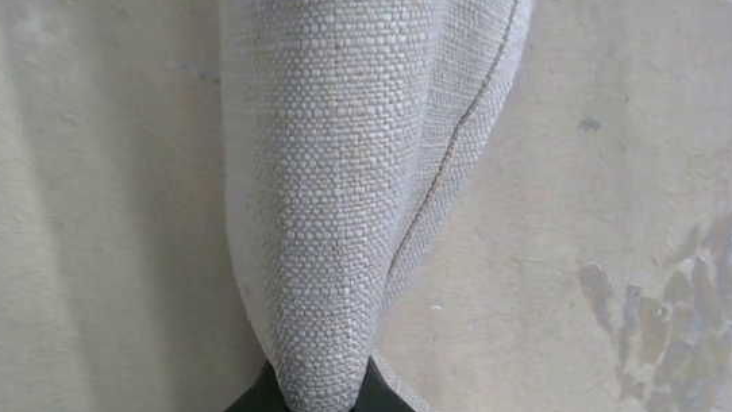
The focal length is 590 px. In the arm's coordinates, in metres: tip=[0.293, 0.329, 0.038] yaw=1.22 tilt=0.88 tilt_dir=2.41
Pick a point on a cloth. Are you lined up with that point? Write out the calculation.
Cloth: pixel (373, 39)
Going straight down, the gripper lands at: (280, 328)
Gap right in the image ≈ -0.014 m (as if seen from straight overhead; perspective puts the point's pixel right of the landing spot)
Gap up in the image ≈ 0.059 m
Image right, in the arm's axes = (cos(yaw), sin(yaw)) = (cos(1.22), sin(1.22)) = (0.344, 0.939)
Image up, in the arm's axes = (-sin(yaw), cos(yaw)) = (-0.939, 0.344)
Move = gap right × image right + gap up × image up = -0.014 × (0.344, 0.939) + 0.059 × (-0.939, 0.344) = (-0.060, 0.007) m
Target = tip + move = (0.293, 0.329) + (-0.060, 0.007) = (0.233, 0.336) m
Length of the move = √((-0.060)² + 0.007²) = 0.060 m
Lined up (within 0.02 m)? 0.060 ≥ 0.02, so no
